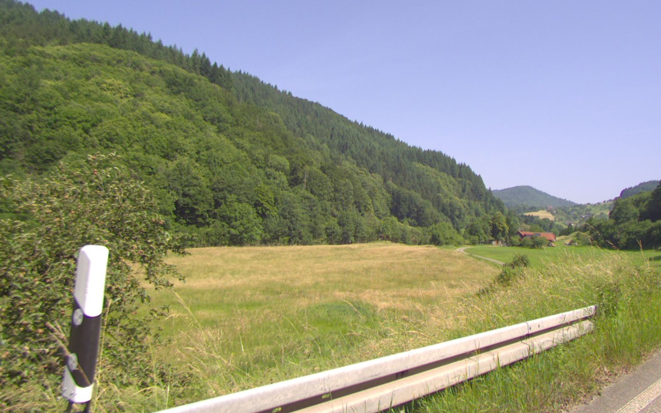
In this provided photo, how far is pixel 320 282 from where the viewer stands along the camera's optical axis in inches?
2229

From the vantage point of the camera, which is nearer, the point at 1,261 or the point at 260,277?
the point at 1,261

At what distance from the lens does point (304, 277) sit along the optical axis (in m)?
59.9

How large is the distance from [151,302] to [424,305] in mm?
26684

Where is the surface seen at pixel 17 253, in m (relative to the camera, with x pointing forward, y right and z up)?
(5.02, -3.52, -0.51)

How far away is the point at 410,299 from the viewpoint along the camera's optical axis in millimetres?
47878

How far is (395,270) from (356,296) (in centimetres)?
2687

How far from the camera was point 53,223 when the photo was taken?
5.78 meters

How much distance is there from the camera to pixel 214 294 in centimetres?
4482

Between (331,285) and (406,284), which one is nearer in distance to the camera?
(331,285)

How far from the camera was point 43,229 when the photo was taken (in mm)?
5344

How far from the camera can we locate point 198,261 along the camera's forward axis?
79.1 meters

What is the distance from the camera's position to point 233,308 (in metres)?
39.8

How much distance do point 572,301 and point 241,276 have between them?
58.2 m

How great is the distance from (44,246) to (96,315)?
32.7 metres

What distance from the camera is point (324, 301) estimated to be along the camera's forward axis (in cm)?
4633

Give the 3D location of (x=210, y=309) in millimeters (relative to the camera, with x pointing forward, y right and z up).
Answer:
(38964, -10629, -8835)

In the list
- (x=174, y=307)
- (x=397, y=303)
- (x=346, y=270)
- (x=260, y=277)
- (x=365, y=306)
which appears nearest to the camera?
(x=174, y=307)

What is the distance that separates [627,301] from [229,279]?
5982 centimetres

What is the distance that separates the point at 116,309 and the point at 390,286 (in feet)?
116

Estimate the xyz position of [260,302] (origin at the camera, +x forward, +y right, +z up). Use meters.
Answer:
(43.17, -6.87, -9.14)

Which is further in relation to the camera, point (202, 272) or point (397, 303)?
point (202, 272)

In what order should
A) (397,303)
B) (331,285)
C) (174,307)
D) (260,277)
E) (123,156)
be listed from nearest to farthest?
(123,156), (174,307), (397,303), (331,285), (260,277)
